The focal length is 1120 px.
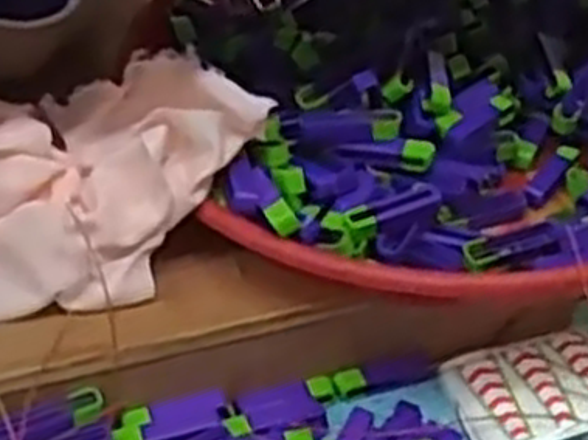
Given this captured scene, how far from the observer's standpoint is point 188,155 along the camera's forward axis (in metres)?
0.473

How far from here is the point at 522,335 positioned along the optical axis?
0.536 meters

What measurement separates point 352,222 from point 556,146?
5.39 inches

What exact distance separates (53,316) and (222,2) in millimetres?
197

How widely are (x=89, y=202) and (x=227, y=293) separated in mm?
69

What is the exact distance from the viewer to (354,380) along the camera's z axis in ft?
1.692

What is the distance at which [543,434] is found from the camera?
1.629 ft

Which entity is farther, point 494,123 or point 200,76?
point 494,123

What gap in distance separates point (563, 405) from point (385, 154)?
0.466ft

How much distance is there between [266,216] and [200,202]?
3.3 centimetres

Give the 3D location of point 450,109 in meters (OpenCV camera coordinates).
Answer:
(0.075, -0.053, 0.527)

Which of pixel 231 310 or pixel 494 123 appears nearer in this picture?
pixel 231 310

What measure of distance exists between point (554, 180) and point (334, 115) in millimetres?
115

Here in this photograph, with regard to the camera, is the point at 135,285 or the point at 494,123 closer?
the point at 135,285

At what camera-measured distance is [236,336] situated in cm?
47.4

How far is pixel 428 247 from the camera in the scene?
1.605ft

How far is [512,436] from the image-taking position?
0.497 metres

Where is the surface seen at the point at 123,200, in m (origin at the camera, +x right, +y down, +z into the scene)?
(-0.069, -0.008, 0.468)

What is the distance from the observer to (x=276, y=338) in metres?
0.491

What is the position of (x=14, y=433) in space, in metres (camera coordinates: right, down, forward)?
(-0.106, 0.082, 0.439)

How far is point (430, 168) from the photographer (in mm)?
510
